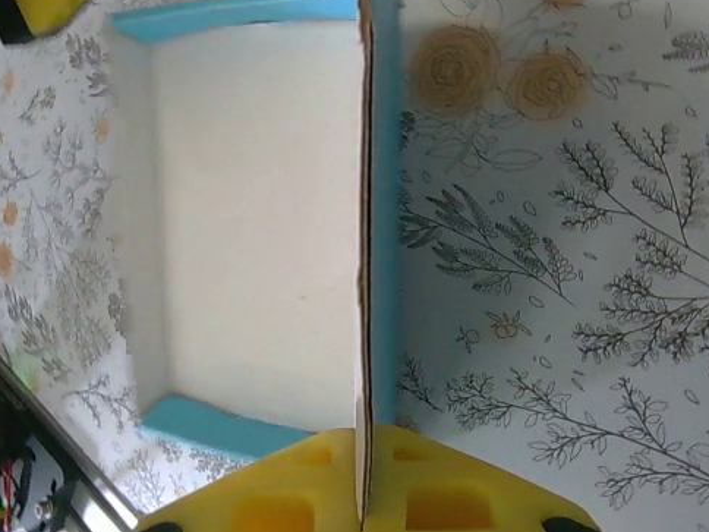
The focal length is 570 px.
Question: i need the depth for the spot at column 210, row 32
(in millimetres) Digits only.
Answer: 251

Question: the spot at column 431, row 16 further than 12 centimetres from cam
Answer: yes

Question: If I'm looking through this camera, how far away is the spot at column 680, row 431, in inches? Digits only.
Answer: 7.9

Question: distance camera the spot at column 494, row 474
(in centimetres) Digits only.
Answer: 7.5

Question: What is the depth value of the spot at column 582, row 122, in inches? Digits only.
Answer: 8.5

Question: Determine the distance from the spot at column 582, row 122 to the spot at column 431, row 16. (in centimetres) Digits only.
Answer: 8.3

